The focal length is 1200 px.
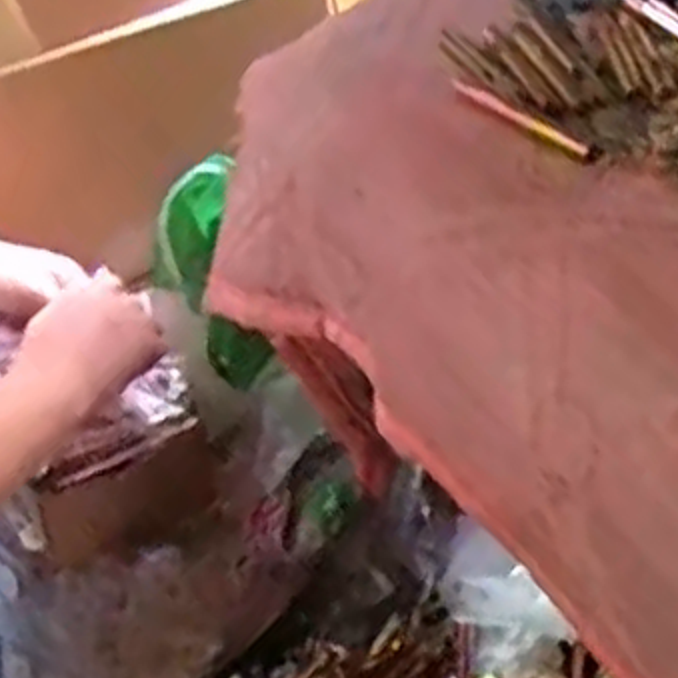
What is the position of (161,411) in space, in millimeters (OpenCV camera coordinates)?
(-120, 48, 815)

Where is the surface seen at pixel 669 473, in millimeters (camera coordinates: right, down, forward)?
(123, 50, 446)

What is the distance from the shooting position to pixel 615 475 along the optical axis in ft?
1.51

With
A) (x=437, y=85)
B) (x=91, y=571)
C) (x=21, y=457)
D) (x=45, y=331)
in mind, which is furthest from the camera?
(x=91, y=571)

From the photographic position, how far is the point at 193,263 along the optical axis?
87.7cm

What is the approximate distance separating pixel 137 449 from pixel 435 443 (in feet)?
0.97

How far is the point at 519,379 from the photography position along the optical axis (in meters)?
0.51

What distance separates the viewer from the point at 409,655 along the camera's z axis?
0.81m

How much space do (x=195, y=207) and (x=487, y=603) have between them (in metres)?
0.35

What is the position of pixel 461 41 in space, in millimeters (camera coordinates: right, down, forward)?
(65, -159, 636)

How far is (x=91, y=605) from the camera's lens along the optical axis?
0.83 metres

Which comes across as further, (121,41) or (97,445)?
(121,41)

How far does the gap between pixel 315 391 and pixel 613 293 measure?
1.196 ft

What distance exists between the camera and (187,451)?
844 millimetres

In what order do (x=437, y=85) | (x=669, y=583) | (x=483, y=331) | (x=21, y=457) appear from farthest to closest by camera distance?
(x=21, y=457), (x=437, y=85), (x=483, y=331), (x=669, y=583)

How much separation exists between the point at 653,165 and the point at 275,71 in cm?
27.2

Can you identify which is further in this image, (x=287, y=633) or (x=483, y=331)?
(x=287, y=633)

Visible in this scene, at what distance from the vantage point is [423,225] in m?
0.59

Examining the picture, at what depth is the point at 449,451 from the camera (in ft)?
1.88

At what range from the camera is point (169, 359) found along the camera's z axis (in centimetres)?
84.3

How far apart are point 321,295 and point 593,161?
19.3cm

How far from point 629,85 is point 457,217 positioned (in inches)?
4.23

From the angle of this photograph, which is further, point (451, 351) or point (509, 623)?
point (509, 623)
